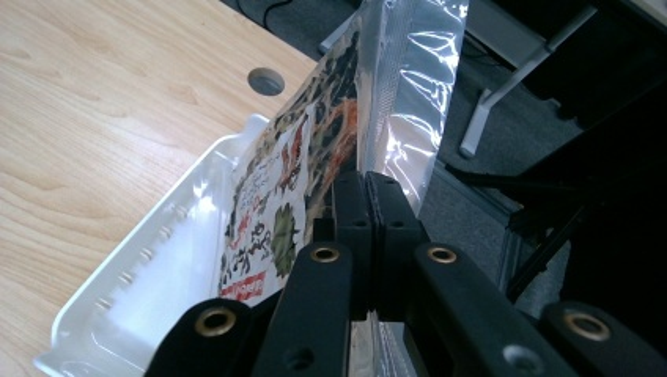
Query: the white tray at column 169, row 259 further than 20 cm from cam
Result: yes
